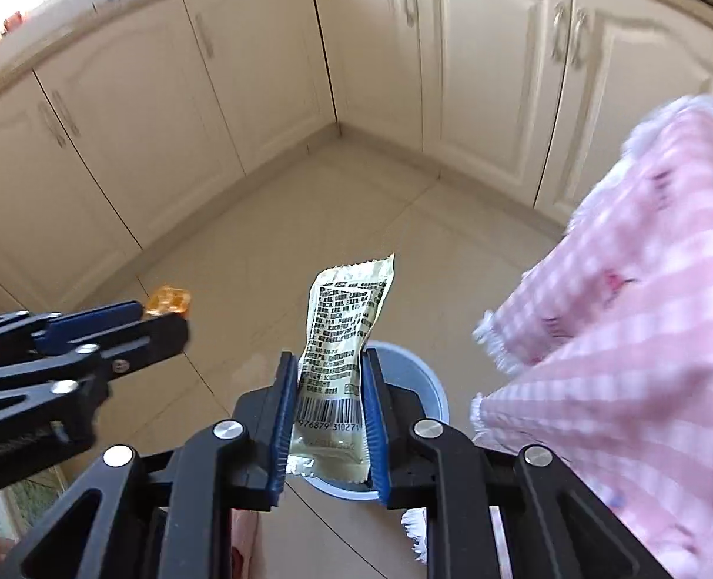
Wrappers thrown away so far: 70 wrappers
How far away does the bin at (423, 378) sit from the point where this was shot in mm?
540
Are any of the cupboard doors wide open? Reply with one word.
No
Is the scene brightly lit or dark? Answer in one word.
Bright
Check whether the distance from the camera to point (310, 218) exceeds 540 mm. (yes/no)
Yes.
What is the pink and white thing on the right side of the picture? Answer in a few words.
A checked cloth with frayed edges
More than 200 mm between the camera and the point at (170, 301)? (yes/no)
No.
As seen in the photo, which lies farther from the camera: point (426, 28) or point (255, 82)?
point (255, 82)
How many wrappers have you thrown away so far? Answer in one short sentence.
I have thrown away 70 wrappers so far.
